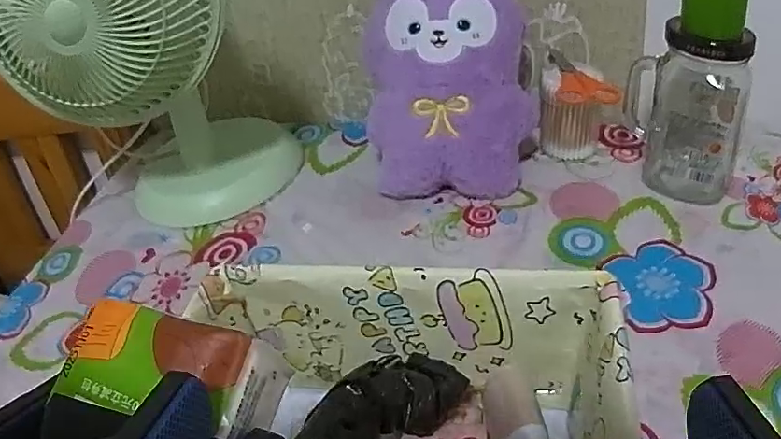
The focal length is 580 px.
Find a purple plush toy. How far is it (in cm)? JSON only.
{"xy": [447, 81], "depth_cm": 44.2}
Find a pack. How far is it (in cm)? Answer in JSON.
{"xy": [126, 353], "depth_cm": 12.0}
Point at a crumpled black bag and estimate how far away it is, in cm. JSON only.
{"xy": [378, 406], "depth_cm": 23.0}
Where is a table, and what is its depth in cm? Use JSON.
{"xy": [779, 324], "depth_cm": 33.7}
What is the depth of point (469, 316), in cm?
26.6
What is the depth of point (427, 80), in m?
0.444
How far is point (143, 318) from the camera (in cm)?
12.7
